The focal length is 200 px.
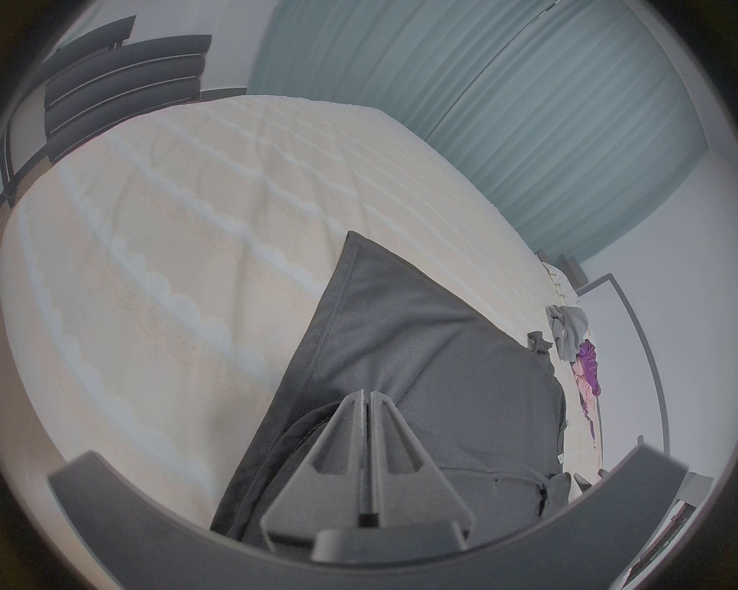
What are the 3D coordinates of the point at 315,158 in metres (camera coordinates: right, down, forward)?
(-0.079, -0.208, 0.262)

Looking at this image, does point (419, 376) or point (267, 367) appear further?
point (419, 376)

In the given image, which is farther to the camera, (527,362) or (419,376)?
(527,362)

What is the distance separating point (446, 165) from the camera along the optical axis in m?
0.84

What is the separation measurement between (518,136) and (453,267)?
4.707ft

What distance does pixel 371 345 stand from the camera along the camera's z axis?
157mm

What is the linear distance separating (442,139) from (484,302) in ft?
4.46

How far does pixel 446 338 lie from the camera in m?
0.21

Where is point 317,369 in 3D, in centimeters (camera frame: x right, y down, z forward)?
(-3.4, 5.0, 12.7)

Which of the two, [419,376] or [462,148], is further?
[462,148]

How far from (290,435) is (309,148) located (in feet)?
1.20

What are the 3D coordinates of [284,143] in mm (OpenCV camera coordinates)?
(-126, -230, 244)

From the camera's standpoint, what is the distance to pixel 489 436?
0.17 m

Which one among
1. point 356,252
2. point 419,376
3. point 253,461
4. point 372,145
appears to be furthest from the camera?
point 372,145

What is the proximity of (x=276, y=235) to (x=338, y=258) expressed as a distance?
0.06 metres

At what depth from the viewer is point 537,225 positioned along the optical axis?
4.080ft

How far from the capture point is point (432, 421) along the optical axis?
0.492 feet

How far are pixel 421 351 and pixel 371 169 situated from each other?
1.074 feet

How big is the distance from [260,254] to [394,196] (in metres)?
0.26

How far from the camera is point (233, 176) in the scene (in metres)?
0.17

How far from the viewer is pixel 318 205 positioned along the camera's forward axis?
0.21 metres

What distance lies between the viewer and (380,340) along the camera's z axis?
164 mm

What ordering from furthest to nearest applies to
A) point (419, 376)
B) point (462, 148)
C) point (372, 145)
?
1. point (462, 148)
2. point (372, 145)
3. point (419, 376)
